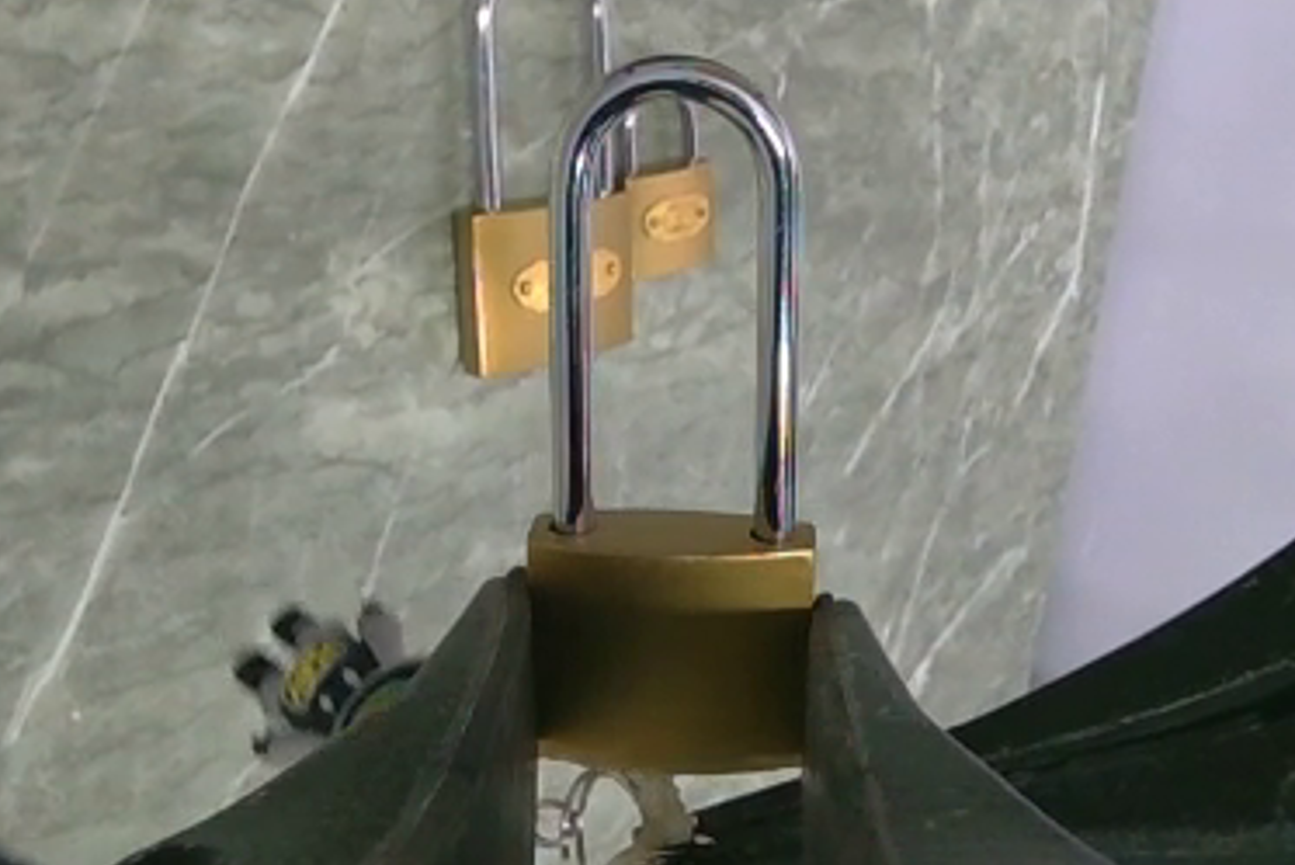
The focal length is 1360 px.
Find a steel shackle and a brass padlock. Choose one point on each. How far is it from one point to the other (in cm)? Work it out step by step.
Steel shackle: pixel (692, 81), depth ≈ 12.3 cm
Brass padlock: pixel (668, 613), depth ≈ 13.8 cm
Gap in the image plane ≈ 5.0 cm
Depth gap = 13.8 - 12.3 = 1.5 cm
Total distance = sqrt(gap in the image plane^2 + depth gap^2) = sqrt(5.0^2 + 1.5^2) = 5.2 cm
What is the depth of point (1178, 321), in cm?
68.7
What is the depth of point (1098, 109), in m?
0.61
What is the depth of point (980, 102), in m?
0.54
